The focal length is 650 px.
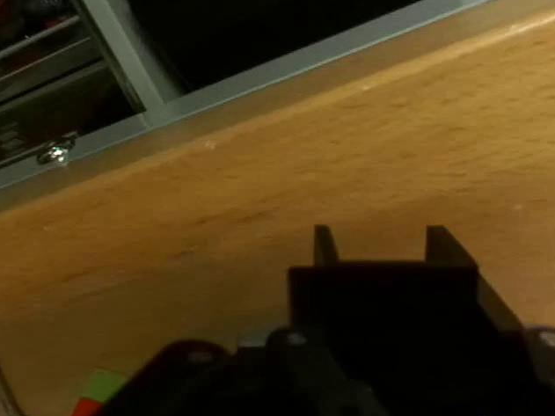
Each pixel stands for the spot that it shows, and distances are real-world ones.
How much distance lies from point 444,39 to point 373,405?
167 millimetres

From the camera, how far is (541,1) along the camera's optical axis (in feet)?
0.73

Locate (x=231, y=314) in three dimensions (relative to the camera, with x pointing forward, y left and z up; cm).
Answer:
(29.2, 2.1, -4.8)

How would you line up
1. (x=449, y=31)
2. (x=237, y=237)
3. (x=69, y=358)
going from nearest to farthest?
(x=449, y=31)
(x=237, y=237)
(x=69, y=358)

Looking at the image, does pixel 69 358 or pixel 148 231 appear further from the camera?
pixel 69 358

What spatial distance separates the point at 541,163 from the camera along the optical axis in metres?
0.24

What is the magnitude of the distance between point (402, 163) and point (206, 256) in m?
0.09

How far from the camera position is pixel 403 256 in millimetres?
266

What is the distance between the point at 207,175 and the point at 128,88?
5.00 inches

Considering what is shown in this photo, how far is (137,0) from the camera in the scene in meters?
0.33

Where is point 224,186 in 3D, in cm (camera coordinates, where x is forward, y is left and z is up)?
(25.8, 2.1, 0.8)

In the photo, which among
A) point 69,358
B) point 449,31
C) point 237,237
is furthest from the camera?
point 69,358

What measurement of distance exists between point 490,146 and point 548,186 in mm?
28

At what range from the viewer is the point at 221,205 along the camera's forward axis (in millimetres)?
263

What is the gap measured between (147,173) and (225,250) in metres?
0.05

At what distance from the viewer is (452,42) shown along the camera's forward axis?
8.87 inches

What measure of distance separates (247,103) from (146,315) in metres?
0.11

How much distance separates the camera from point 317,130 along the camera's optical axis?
24.1 cm

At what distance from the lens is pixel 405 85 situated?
0.752 feet

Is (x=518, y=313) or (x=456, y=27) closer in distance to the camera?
(x=456, y=27)

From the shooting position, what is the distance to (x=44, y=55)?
554 mm

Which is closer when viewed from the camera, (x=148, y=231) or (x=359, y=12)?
(x=148, y=231)

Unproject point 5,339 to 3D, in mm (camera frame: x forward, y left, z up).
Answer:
(318, 135, -66)
